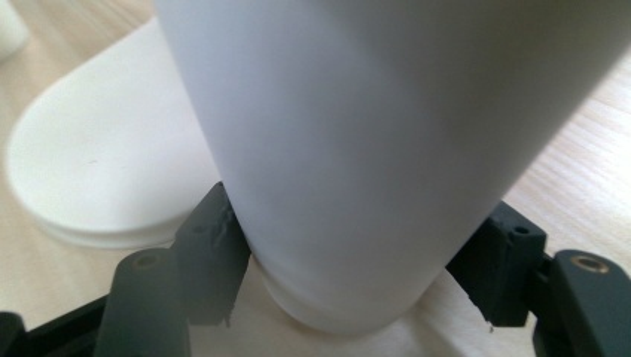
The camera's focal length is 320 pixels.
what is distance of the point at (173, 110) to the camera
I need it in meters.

0.139 meters, roughly.

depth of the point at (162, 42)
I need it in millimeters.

The depth is 164 millimeters.

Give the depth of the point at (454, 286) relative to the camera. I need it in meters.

The point at (454, 286) sits about 0.092 meters away.

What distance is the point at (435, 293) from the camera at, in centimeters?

It's roughly 9.4 centimeters from the lens.

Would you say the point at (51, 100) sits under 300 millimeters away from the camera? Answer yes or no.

Yes.

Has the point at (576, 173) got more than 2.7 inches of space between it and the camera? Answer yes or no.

Yes.

